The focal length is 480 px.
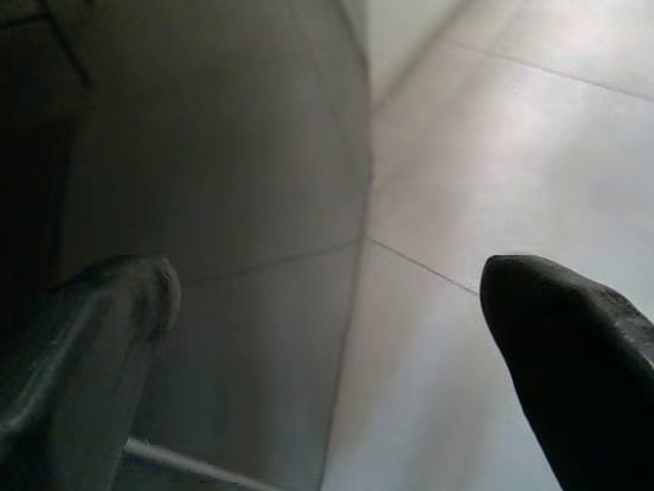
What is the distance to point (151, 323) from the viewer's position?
0.292ft

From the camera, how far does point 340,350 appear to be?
0.714m

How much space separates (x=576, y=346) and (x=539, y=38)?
104.3 centimetres

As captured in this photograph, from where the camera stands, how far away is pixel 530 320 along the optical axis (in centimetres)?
8.8

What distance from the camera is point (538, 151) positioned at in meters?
0.856

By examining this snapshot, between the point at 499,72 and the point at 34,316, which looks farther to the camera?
the point at 499,72

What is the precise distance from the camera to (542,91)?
35.37 inches

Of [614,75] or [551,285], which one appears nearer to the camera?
[551,285]

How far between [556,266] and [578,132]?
0.899m

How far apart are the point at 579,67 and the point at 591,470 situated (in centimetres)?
101.1

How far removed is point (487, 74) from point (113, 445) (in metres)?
0.997

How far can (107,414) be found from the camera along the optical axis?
0.237 feet

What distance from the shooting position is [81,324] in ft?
0.214

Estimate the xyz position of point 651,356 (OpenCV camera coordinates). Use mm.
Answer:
(42, 14, 64)

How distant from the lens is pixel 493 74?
3.064ft

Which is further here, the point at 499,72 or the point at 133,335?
the point at 499,72

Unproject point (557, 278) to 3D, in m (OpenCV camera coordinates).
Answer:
(0.037, 0.005, 0.079)

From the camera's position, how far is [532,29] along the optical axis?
96.3cm

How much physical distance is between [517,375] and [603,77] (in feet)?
3.249

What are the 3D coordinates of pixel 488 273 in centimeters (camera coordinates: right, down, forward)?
(3.3, 0.6, 10.0)
